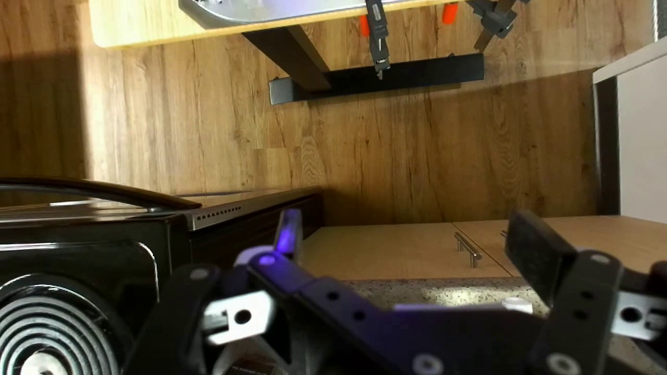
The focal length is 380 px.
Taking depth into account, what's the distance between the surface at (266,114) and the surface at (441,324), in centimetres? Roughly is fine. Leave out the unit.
133

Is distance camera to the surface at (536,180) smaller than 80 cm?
No

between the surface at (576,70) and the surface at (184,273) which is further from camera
surface at (576,70)

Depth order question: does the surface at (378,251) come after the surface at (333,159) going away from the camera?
No

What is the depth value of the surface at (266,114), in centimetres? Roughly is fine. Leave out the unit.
136

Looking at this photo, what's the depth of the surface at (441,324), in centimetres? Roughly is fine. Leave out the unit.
9

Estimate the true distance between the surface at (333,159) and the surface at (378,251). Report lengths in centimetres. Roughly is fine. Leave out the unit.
64

